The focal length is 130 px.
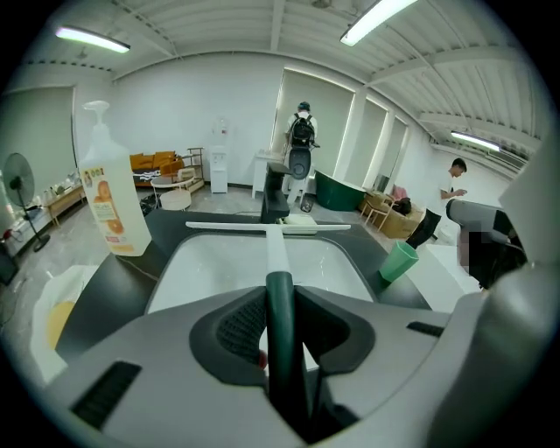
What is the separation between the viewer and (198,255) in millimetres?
298

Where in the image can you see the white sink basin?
(196,263)

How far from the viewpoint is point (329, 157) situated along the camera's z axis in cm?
293.1

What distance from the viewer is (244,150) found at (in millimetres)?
2566

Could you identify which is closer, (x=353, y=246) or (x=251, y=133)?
(x=353, y=246)

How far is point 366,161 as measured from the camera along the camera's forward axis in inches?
120.26

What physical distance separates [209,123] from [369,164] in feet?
13.40

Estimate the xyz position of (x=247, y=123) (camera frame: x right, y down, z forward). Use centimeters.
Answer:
(-64.1, -198.7, 228.9)

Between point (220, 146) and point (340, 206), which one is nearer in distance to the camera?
point (220, 146)

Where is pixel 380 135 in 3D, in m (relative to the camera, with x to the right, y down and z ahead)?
(2.723, -2.333, 2.667)

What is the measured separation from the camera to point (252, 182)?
9.632ft

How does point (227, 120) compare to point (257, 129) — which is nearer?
point (227, 120)

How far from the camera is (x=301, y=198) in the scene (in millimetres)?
2671

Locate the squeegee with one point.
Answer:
(276, 253)

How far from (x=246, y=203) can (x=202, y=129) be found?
187.1 centimetres

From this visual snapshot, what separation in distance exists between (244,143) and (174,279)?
114.57 inches

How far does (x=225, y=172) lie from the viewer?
2.36 metres

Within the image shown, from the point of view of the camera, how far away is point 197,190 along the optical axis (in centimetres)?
246.9

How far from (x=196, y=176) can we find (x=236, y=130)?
1.31 metres
